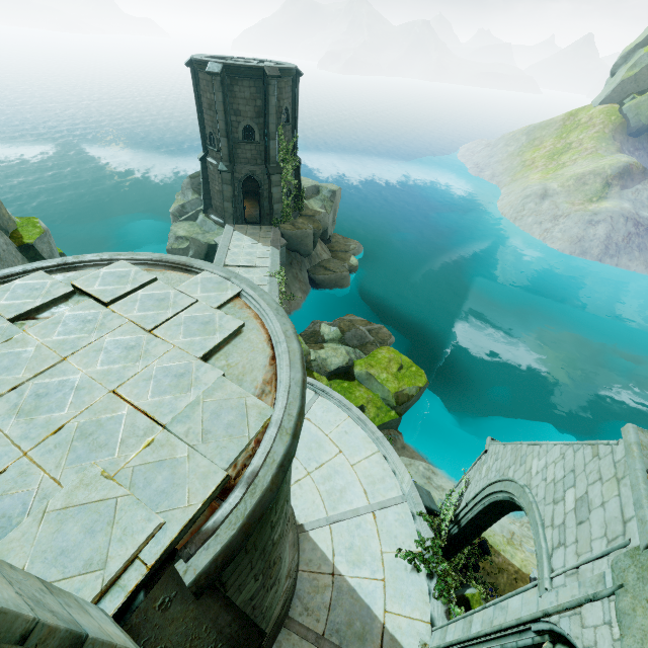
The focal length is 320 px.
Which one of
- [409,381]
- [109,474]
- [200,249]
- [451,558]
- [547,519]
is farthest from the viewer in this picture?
[200,249]

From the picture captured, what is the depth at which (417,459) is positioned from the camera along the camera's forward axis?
16.9 m

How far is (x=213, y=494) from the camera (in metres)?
3.02

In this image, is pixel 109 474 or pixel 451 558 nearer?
pixel 109 474

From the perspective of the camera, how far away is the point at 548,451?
6453mm

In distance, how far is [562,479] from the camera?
5.49m

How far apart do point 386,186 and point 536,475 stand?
2675 inches

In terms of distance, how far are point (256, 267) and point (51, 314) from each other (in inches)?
648

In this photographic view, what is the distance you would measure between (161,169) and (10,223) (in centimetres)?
7447

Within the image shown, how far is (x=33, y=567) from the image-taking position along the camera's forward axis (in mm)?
2455

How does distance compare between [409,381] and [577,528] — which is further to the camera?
[409,381]

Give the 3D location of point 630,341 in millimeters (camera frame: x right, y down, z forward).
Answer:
(30516, 1765, 32281)

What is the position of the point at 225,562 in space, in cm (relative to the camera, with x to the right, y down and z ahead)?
(-83, 202, 274)

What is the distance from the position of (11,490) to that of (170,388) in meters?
1.55

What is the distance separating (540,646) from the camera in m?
4.70

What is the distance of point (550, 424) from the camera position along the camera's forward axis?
69.9 ft

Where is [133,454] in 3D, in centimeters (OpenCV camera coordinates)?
(-190, 129, 322)

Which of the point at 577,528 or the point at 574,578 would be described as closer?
the point at 574,578

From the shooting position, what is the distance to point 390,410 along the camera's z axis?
16.9 m

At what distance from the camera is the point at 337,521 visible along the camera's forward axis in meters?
10.1

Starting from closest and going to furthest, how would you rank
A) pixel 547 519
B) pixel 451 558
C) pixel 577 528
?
1. pixel 577 528
2. pixel 547 519
3. pixel 451 558

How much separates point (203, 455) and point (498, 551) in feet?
48.8

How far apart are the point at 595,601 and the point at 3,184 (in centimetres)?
9123
